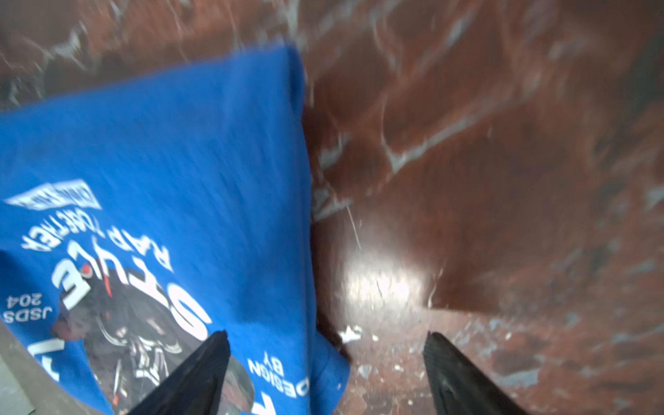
In the camera on the hand, the royal blue t-shirt @ <155, 179> is how much up or down from the gripper center line in inches? 2.3 up
What's the along-axis gap between the gripper tips and the royal blue t-shirt @ <155, 179> in inches? 0.9
Does pointing the jaws straight at the marble @ <482, 121> require an upward or a downward shift in the gripper camera image? up
Looking down the gripper's axis, how far ahead of the tips is the marble @ <482, 121> in inches? 0.9
